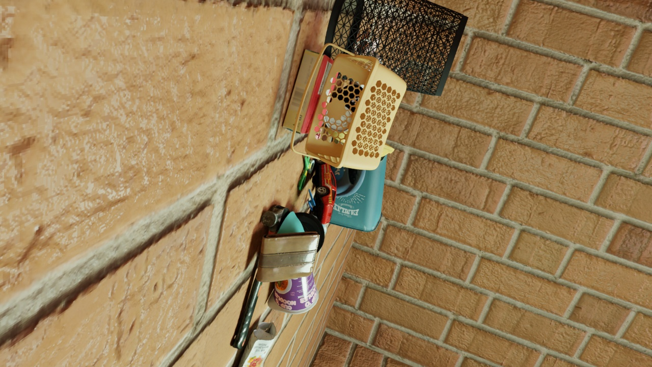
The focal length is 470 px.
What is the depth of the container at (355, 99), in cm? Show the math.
Edge pixels: (369, 56), (331, 166)
Actual span parallel to the image plane ≈ 19.8 cm
Span in pixels = √((369 - 331)² + (166 - 56)²) = 116 px
Distance from the camera = focal length × actual span / span in pixels = 470 × 19.8 / 116 = 80.2 cm
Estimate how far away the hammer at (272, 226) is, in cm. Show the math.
Edge pixels: (279, 204), (231, 344)
Actual span parallel to the image plane ≈ 31.0 cm
Span in pixels = √((279 - 231)² + (344 - 204)²) = 148 px
Distance from the camera = focal length × actual span / span in pixels = 470 × 31.0 / 148 = 98.4 cm
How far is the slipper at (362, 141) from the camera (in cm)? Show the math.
Edge pixels: (323, 138), (386, 144)
Actual span parallel to the image plane ≈ 16.9 cm
Span in pixels = √((386 - 323)² + (144 - 138)²) = 63 px
Distance from the camera = focal length × actual span / span in pixels = 470 × 16.9 / 63 = 126.1 cm
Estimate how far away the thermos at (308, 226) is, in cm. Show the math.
Edge pixels: (297, 212), (319, 251)
Actual span parallel to the image plane ≈ 11.0 cm
Span in pixels = √((319 - 297)² + (251 - 212)²) = 45 px
Distance from the camera = focal length × actual span / span in pixels = 470 × 11.0 / 45 = 114.9 cm
